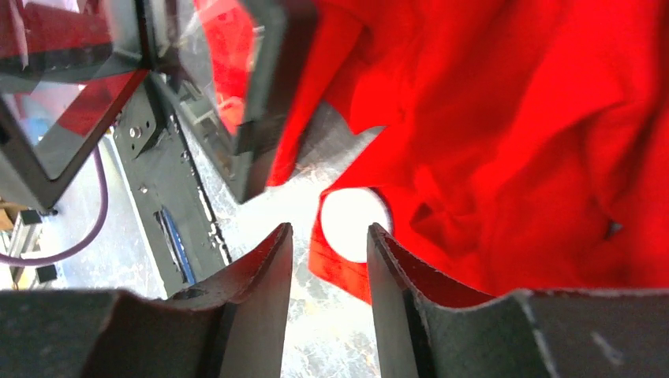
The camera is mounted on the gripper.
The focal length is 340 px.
side shift to align with the red cloth garment seen at (512, 88): Right by 6.1 centimetres.
the red cloth garment seen at (512, 88) distance from viewpoint: 11.2 centimetres.
